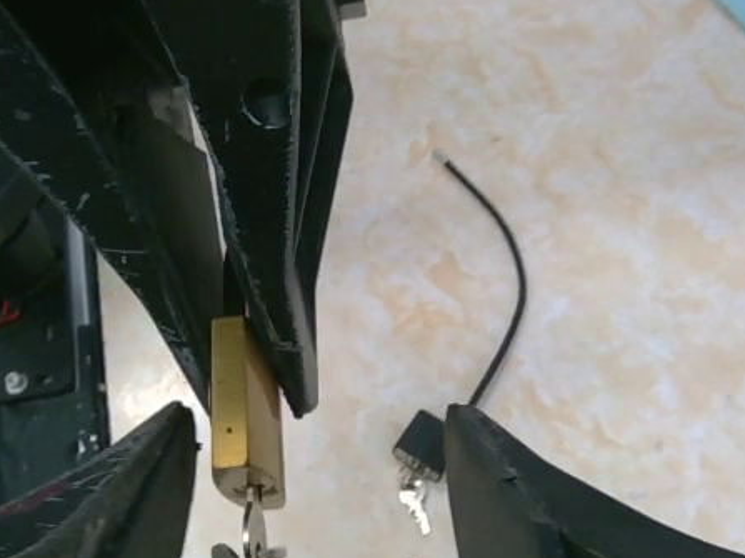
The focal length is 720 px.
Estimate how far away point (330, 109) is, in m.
0.160
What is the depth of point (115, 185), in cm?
12.0
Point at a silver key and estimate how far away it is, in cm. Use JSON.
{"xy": [414, 488], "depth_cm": 43.7}
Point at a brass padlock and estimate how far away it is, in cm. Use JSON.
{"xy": [247, 440], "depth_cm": 13.4}
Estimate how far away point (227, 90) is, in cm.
10.6
